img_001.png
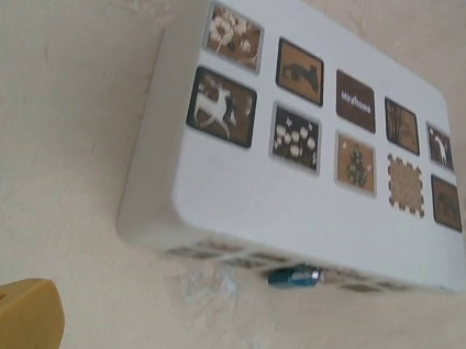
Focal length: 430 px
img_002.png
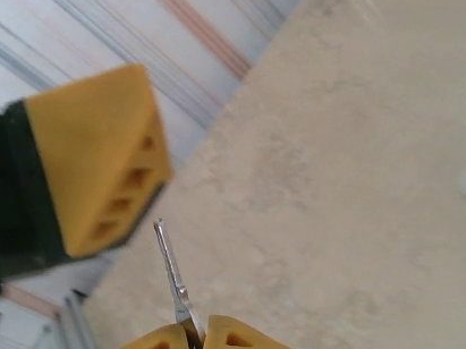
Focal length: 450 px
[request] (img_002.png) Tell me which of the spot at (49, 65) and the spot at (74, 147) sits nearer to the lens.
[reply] The spot at (74, 147) is closer to the camera.
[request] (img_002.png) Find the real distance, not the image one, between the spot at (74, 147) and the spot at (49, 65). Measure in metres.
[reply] It comes to 0.557 metres.
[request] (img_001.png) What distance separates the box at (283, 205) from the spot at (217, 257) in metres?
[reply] The distance is about 0.070 metres.
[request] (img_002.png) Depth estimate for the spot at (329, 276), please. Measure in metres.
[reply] Its depth is about 0.406 metres.
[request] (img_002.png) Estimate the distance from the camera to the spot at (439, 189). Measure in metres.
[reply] Looks like 0.381 metres.
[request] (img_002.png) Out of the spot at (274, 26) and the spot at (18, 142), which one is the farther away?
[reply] The farther one is the spot at (274, 26).
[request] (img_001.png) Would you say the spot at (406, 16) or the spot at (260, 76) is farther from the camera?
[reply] I think the spot at (406, 16).
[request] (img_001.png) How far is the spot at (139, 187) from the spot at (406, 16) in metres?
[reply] approx 0.477 metres
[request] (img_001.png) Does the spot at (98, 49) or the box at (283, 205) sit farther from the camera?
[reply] The spot at (98, 49).
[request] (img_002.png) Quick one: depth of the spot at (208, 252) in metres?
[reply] The depth is 0.540 metres.
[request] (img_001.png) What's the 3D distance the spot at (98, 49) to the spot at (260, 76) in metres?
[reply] Close to 0.120 metres.
